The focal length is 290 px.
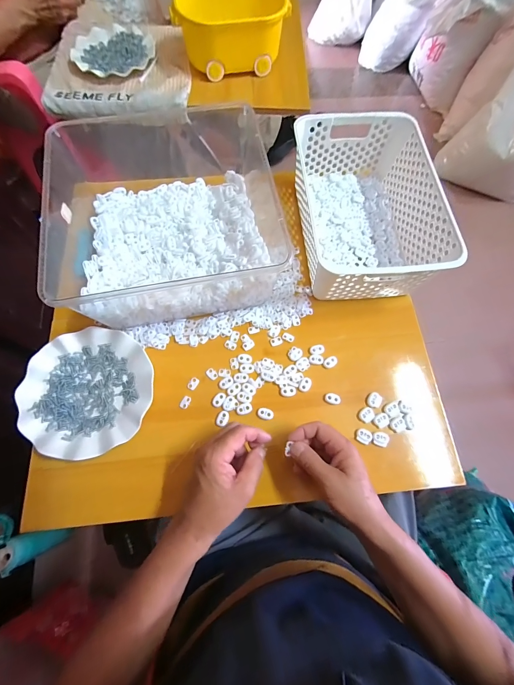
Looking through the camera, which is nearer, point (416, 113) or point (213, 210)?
point (213, 210)

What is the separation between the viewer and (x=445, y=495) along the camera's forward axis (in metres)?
0.686

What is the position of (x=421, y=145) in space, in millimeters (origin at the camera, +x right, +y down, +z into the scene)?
(264, -316, 472)

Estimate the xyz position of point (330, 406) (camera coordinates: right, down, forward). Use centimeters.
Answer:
(10.9, 9.6, 43.9)

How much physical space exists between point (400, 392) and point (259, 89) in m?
0.734

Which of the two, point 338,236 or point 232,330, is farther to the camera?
point 338,236

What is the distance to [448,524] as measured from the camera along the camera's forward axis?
2.066 ft

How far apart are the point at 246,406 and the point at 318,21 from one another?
2.132m

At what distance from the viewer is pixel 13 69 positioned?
0.690m

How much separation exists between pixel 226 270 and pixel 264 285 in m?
0.082

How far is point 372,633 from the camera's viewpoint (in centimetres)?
27.6

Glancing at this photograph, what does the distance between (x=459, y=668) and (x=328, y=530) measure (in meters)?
0.187

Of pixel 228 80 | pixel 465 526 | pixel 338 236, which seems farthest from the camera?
pixel 228 80

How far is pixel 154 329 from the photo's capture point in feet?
1.542

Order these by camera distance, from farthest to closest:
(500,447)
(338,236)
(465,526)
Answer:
(500,447) → (465,526) → (338,236)

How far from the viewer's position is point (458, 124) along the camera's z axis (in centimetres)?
129.9

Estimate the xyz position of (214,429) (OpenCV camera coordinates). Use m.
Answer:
(-0.062, 0.126, 0.426)

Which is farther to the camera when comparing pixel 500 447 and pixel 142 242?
pixel 500 447

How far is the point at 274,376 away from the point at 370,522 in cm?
21.6

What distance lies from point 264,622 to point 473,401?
1309 millimetres

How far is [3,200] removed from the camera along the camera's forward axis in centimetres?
71.0

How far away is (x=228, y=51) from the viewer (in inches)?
25.19

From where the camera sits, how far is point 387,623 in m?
0.315
